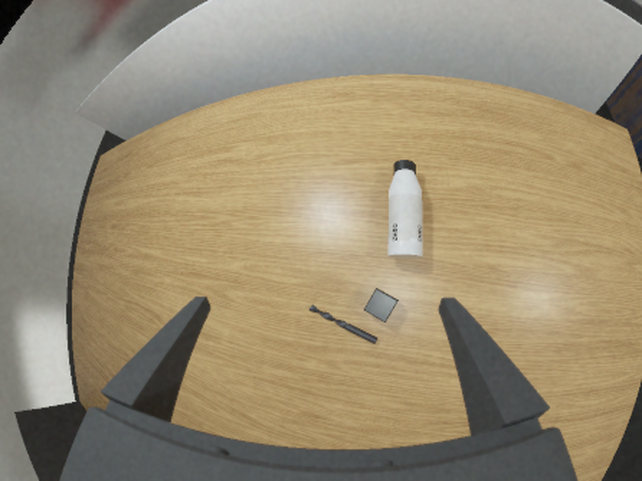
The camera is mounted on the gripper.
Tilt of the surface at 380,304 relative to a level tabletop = 0 degrees
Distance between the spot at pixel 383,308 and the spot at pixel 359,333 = 5.0 centimetres
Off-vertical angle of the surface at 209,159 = 90 degrees
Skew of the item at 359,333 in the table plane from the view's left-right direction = 27 degrees
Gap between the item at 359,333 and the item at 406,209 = 9.8 centimetres
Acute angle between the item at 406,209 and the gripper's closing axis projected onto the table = 87 degrees
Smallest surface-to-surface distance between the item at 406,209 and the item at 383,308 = 4.0 centimetres
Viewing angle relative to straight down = 22 degrees
